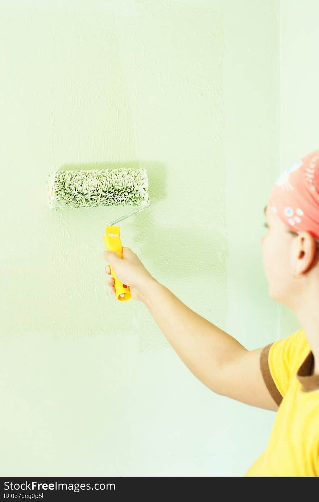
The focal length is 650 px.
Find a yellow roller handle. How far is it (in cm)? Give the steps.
Position in the image: (118, 249)
Edges: (110, 226), (123, 301)
Span in the image = √((123 − 110)² + (301 − 226)²) = 76 px
True span ≈ 13.4 cm
Distance = focal length × true span / span in the image = 650 × 13.4 / 76 = 114.6 cm
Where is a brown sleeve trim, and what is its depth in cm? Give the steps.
Position in the image: (268, 375)
Edges: (264, 347), (278, 405)
Span in the image = √((278 − 264)² + (405 − 347)²) = 60 px
True span ≈ 9.4 cm
Distance = focal length × true span / span in the image = 650 × 9.4 / 60 = 101.8 cm
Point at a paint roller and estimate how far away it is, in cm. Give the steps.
Position in the image: (99, 196)
Edges: (81, 170), (131, 297)
Span in the image = √((131 − 81)² + (297 − 170)²) = 136 px
True span ≈ 24.7 cm
Distance = focal length × true span / span in the image = 650 × 24.7 / 136 = 118.1 cm
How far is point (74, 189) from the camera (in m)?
1.173
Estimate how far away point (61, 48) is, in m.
1.197
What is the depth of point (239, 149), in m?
1.298
